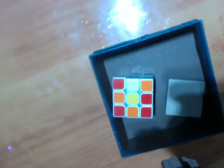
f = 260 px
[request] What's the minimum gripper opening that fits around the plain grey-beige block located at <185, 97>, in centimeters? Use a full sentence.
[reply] The breadth of the plain grey-beige block located at <185, 97> is about 4.9 cm.
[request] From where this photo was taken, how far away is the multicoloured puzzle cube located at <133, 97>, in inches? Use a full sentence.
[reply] Measured from the camera, the multicoloured puzzle cube located at <133, 97> is 14.0 in away.
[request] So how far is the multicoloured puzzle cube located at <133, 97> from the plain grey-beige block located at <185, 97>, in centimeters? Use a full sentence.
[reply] The straight-line distance between the multicoloured puzzle cube located at <133, 97> and the plain grey-beige block located at <185, 97> is 7.1 cm.
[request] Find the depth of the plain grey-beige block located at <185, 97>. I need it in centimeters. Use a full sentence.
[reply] The plain grey-beige block located at <185, 97> sits 35.8 cm from the camera.
